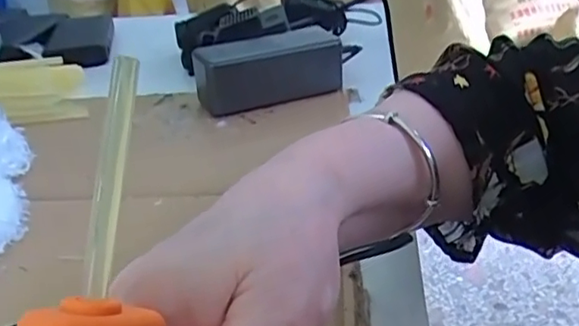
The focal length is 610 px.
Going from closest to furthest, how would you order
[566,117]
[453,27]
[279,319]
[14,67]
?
[279,319]
[566,117]
[14,67]
[453,27]

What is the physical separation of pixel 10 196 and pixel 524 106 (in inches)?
13.00

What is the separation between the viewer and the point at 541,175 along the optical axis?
30.8 centimetres

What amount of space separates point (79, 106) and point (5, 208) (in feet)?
0.71

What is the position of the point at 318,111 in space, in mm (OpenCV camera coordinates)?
(27, -47, 554)

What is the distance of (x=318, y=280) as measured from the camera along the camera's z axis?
19.5 centimetres

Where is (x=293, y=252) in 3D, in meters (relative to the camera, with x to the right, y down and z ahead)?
(0.001, 0.028, 0.192)

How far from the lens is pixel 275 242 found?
0.19 metres

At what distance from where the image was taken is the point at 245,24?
59.8 centimetres

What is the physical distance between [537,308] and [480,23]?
1.46m

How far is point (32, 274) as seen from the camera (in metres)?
0.36

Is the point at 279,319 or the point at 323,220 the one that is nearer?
the point at 279,319

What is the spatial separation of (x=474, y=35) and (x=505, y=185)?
2252 mm

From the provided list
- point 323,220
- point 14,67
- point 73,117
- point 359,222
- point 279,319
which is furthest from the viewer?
point 14,67

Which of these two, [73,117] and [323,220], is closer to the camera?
[323,220]

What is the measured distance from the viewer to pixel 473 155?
28.9 cm

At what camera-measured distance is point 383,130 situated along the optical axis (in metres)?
0.27

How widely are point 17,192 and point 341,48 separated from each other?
0.31 metres

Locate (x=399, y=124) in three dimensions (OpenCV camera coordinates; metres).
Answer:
(0.050, -0.017, 0.278)

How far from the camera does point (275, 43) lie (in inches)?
22.23

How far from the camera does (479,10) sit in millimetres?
2569

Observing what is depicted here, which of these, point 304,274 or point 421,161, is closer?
point 304,274

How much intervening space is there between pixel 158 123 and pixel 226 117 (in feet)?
0.20
